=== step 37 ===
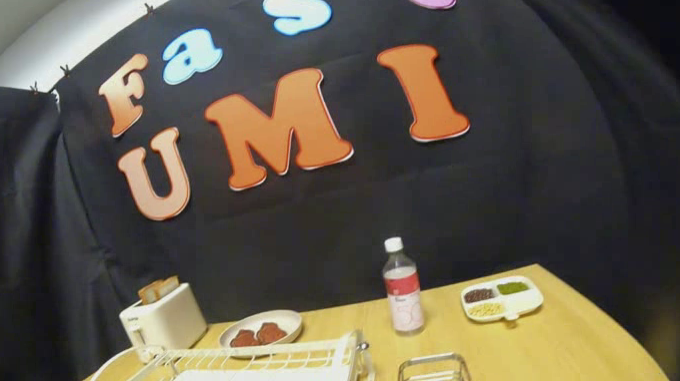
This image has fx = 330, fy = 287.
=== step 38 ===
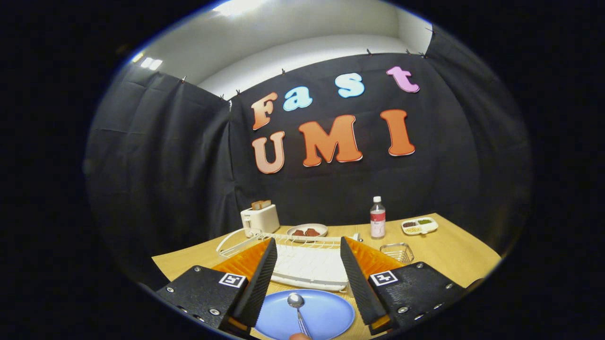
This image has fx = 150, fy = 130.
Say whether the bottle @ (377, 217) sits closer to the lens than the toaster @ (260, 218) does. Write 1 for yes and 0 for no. 1
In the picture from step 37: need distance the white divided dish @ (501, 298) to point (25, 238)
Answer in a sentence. It's about 132.2 centimetres.
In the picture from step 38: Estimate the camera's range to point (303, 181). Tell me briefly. Estimated at 90.1 centimetres.
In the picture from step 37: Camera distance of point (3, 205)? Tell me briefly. Somewhere near 65.2 centimetres.
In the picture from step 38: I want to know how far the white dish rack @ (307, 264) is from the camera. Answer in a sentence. The camera is 39.8 centimetres from the white dish rack @ (307, 264).
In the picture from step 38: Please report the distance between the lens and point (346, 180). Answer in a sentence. It's roughly 80.2 centimetres from the lens.
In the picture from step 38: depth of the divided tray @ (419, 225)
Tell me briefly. 46.5 centimetres from the camera.
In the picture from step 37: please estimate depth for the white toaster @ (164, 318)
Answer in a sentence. It's roughly 55.6 centimetres from the lens.
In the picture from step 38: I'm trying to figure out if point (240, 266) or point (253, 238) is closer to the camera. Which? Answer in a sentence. The nearer one is point (240, 266).
